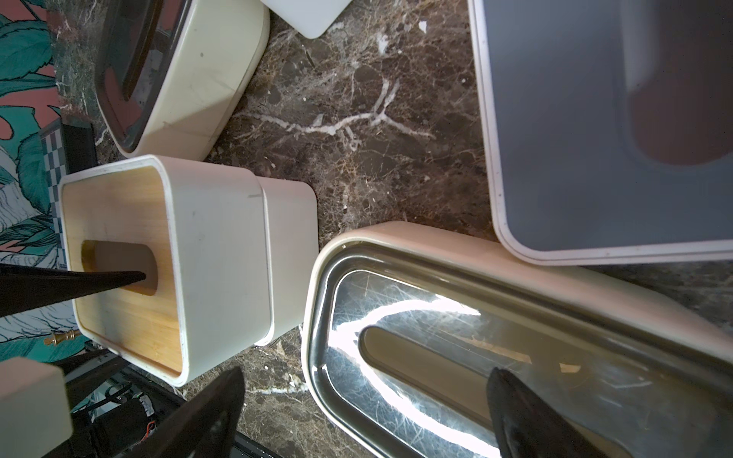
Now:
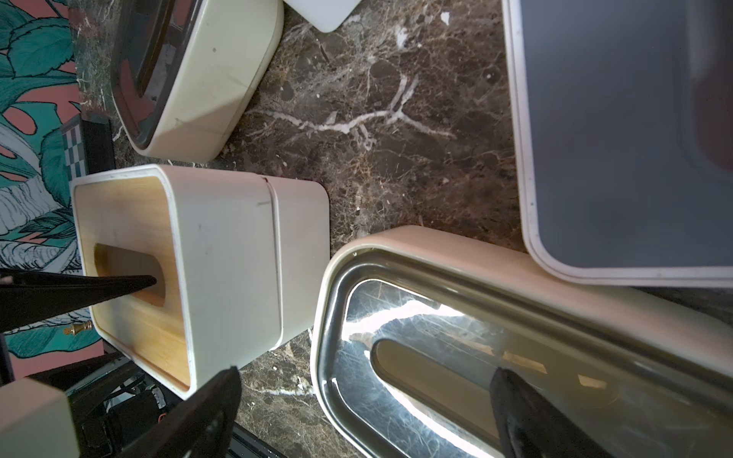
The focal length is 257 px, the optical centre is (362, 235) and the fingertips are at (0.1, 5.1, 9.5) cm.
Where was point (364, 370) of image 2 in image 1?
[352, 357]
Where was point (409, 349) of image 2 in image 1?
[394, 334]
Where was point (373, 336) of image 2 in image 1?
[361, 324]
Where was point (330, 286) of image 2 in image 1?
[320, 277]
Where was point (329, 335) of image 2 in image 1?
[319, 326]
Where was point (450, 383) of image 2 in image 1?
[433, 364]
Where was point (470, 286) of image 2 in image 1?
[451, 272]
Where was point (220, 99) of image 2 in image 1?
[208, 102]
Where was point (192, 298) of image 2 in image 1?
[186, 282]
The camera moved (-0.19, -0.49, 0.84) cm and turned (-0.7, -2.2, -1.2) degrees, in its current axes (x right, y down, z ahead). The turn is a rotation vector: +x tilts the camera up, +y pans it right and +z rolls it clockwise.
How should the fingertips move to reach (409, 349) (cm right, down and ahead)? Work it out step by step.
In image 1: (394, 334)
Lens distortion: small
With the camera's turn undone = (394, 334) rotated by (0.7, 2.2, 1.2) degrees = (402, 332)
Shift in y = 332 − 349 = -17 px
Pixels from centre = 332 − 235 = 97 px
Depth = (focal length × move down − pixels from centre × move ahead) / shift = (257 × (-0.49) − 97 × 0.84) / (-17) = (-125.93 − 81.48) / (-17) = -207.41 / (-17) = 12.2 cm
Right of the camera ≈ 2.2 cm
Down from the camera ≈ 5.0 cm
Offset = (right, down, depth) − fingertips = (2.2, 5.0, 12.2) − (0.1, 5.1, 9.5) = (2.1, -0.1, 2.7) cm
Between the fingers? no
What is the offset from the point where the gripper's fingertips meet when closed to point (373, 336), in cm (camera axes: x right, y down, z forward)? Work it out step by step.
In image 1: (361, 324)
Lens distortion: small
With the camera's turn undone = (361, 324) rotated by (0.7, 2.2, 1.2) degrees = (369, 321)
Shift in y = 321 − 336 = -15 px
Pixels from centre = 321 − 235 = 86 px
Depth = (focal length × move down − pixels from centre × move ahead) / shift = (257 × (-0.49) − 86 × 0.84) / (-15) = (-125.93 − 72.24) / (-15) = -198.17 / (-15) = 13.2 cm
Right of the camera ≈ 0.6 cm
Down from the camera ≈ 4.8 cm
Offset = (right, down, depth) − fingertips = (0.6, 4.8, 13.2) − (0.1, 5.1, 9.5) = (0.5, -0.3, 3.7) cm
Between the fingers? no
